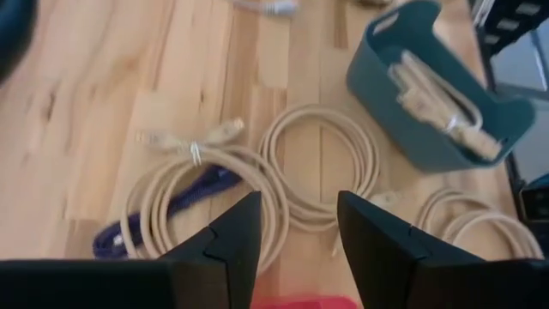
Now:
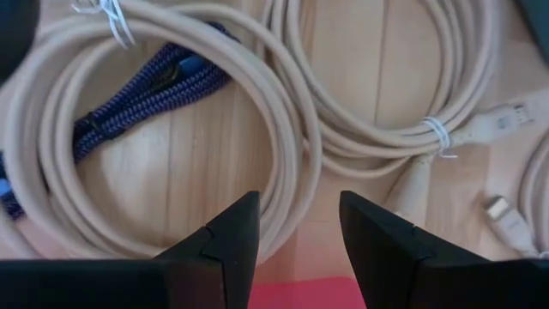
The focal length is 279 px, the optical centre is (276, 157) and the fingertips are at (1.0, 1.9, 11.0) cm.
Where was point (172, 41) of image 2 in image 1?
[216, 163]
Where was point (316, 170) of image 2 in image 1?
[287, 224]
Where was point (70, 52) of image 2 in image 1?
[173, 169]
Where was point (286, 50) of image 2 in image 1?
[270, 165]
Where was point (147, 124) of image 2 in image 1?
[199, 203]
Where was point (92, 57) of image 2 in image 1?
[182, 171]
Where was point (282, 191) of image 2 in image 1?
[269, 235]
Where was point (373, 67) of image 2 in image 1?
[316, 172]
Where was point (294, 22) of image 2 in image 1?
[273, 151]
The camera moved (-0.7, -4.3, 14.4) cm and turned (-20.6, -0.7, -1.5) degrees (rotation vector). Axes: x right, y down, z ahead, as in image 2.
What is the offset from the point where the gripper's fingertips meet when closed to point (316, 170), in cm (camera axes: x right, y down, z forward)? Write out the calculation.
Same point in image 1: (287, 224)
Lens distortion: small
Without the rotation = (287, 224) rotated by (20.6, 0.7, 1.5) degrees = (290, 123)
Disparity in y = 123 - 170 = -47 px
Pixels from centre = 123 - 157 = -34 px
Depth = (focal length * move down - pixels from centre * move ahead) / disparity = (279 * (-4.3) - (-34) * 14.4) / (-47) = (-1199.7 - (-489.6)) / (-47) = -710.1 / (-47) = 15.1 cm
Right of the camera = (x - centre x) * depth / focal length = (316 - 276) * 15.1 / 279 = 2.2 cm
Down from the camera = (y - centre y) * depth / focal length = (170 - 157) * 15.1 / 279 = 0.7 cm
Offset = (right, down, depth) - fingertips = (2.2, 0.7, 15.1) - (1.0, 1.9, 11.0) = (1.2, -1.2, 4.1) cm
Would the fingertips close on that exact spot? no
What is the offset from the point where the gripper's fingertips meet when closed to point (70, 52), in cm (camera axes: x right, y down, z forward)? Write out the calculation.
Same point in image 1: (173, 169)
Lens distortion: small
Without the rotation = (173, 169) rotated by (20.6, 0.7, 1.5) degrees = (173, 63)
Disparity in x = 173 - 70 = 103 px
Pixels from centre = 173 - 276 = -103 px
Depth = (focal length * move right - pixels from centre * move ahead) / disparity = (279 * (-0.7) - (-103) * 14.4) / 103 = (-195.3 - (-1483.2)) / 103 = 1287.9 / 103 = 12.5 cm
Right of the camera = (x - centre x) * depth / focal length = (70 - 276) * 12.5 / 279 = -9.2 cm
Down from the camera = (y - centre y) * depth / focal length = (52 - 157) * 12.5 / 279 = -4.7 cm
Offset = (right, down, depth) - fingertips = (-9.2, -4.7, 12.5) - (1.0, 1.9, 11.0) = (-10.2, -6.6, 1.5) cm
Would the fingertips close on that exact spot? no
